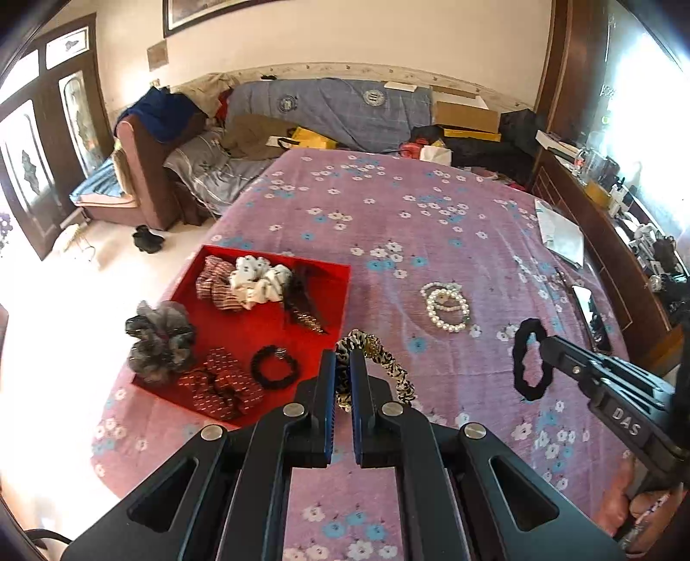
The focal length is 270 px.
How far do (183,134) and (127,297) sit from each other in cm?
115.2

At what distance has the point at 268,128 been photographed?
1.471 m

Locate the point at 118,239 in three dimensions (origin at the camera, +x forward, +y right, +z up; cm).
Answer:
(161.3, -190.6, 41.6)

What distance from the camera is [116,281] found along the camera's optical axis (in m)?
1.343

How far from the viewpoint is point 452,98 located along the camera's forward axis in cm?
121.9

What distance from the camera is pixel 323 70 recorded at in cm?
141.8

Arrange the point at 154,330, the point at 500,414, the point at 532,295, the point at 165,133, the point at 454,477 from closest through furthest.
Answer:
the point at 454,477 → the point at 154,330 → the point at 500,414 → the point at 532,295 → the point at 165,133

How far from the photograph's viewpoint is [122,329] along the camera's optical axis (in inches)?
44.52

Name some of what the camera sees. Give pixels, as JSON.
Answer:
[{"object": "leopard-print fabric scrunchie", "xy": [380, 367]}]

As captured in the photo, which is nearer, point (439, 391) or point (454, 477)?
point (454, 477)

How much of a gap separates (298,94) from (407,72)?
0.756m

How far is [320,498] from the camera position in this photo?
0.207 m

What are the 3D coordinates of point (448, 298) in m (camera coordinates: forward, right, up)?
(0.382, 0.159, -0.015)

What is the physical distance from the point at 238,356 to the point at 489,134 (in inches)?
57.30

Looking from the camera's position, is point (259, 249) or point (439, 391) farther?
point (259, 249)

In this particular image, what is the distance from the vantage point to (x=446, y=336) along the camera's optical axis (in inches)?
13.37

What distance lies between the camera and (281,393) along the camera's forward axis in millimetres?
276

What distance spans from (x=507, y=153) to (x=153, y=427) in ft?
5.434
